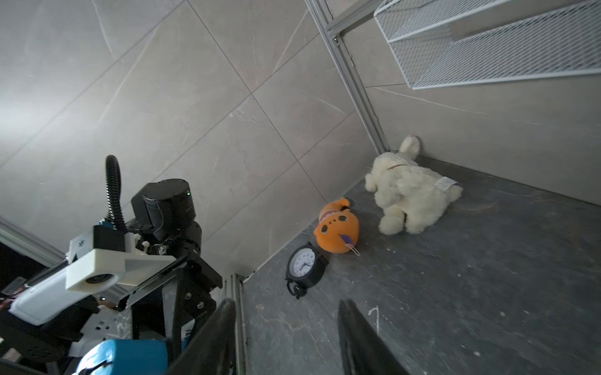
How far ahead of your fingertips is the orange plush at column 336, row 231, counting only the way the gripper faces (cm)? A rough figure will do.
36
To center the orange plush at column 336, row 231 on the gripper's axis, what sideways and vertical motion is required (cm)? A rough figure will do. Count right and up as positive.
11, -23
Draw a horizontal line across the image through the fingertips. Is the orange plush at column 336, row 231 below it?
no
